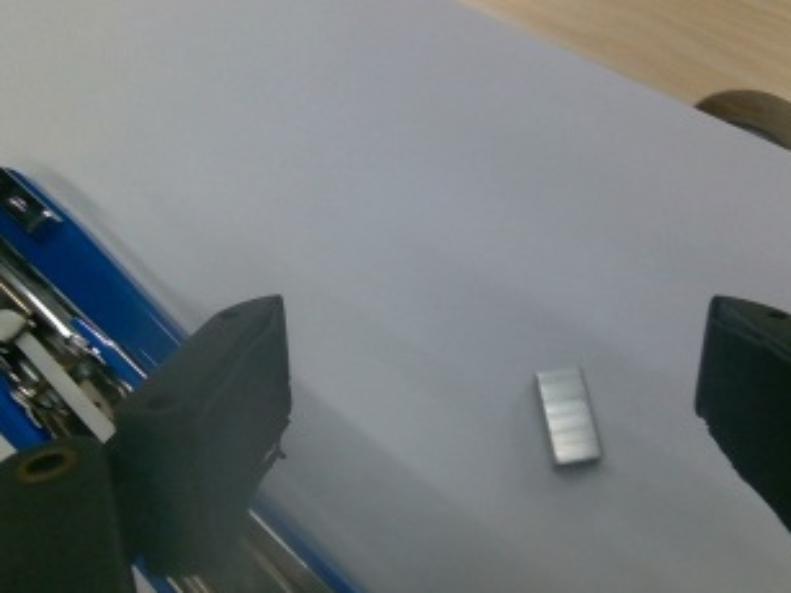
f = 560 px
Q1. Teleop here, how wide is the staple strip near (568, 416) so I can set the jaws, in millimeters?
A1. 13 mm

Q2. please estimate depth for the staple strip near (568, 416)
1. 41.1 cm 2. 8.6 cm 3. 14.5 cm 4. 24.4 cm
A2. 3

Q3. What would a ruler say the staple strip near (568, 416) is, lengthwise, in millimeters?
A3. 24 mm

